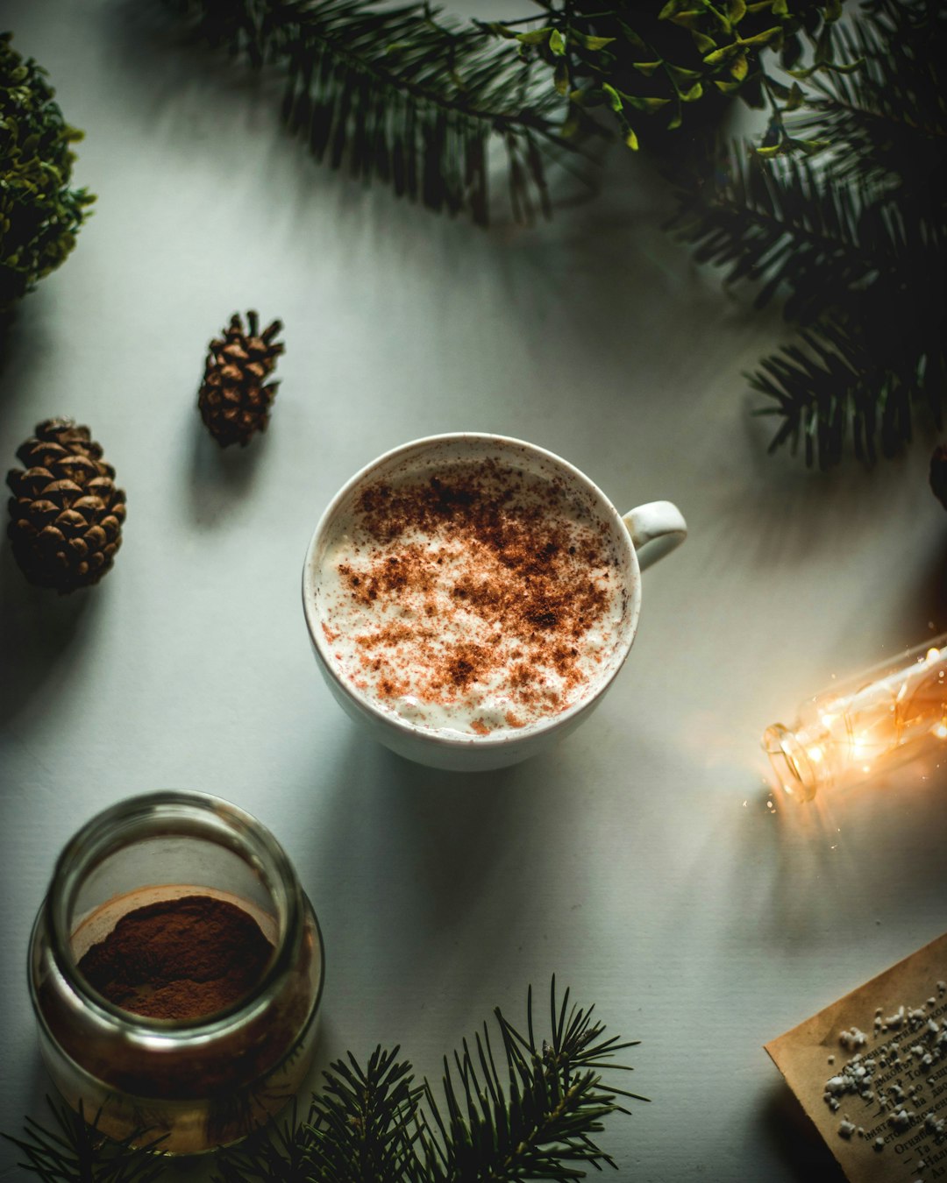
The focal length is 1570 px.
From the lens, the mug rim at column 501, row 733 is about 17 inches away.
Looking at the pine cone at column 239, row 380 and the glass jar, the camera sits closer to the glass jar.
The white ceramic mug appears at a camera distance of 17 inches.
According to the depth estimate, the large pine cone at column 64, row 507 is 19 inches from the camera.
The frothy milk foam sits 18 inches from the camera.
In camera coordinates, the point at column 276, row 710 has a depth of 19 inches.
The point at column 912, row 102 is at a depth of 19 inches.
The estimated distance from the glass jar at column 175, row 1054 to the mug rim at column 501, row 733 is 5 inches.
